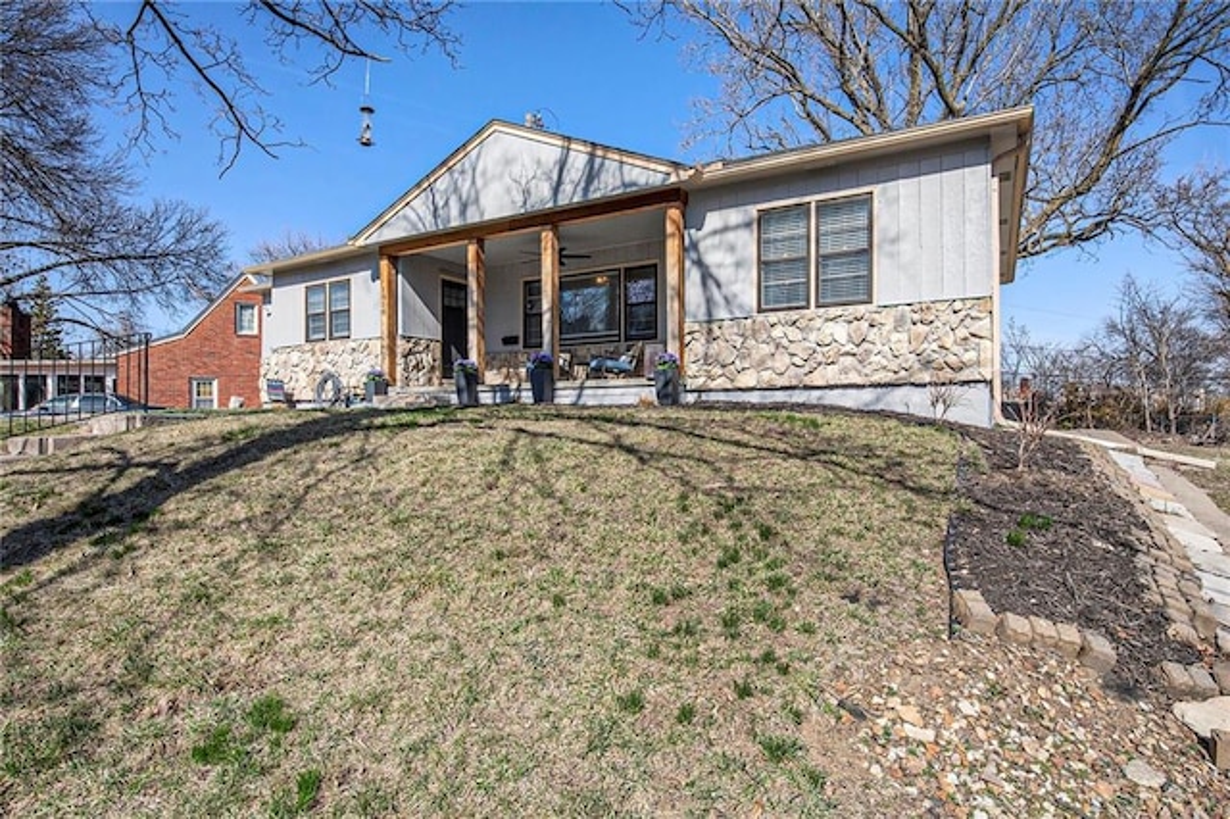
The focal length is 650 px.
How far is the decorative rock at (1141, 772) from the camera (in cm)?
245.9
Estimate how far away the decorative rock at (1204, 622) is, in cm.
332.8
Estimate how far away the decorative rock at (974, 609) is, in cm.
323.8
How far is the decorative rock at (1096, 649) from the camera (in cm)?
298.4
